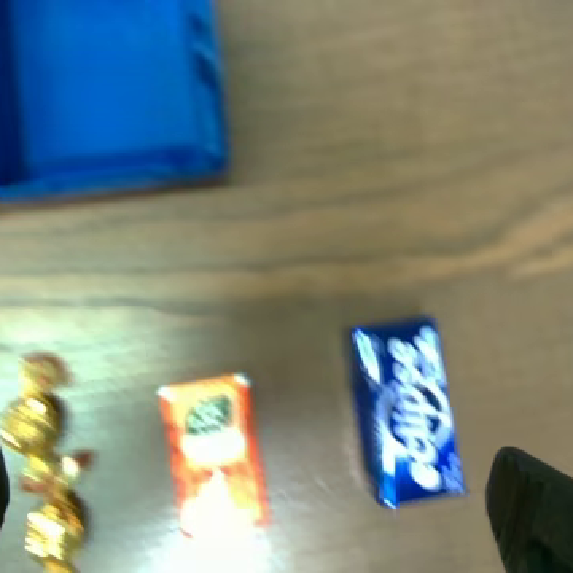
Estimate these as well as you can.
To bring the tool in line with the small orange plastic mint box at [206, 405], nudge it left.
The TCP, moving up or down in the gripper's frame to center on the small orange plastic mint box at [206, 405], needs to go 7 centimeters down.
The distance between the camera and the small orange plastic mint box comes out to 22 centimeters.
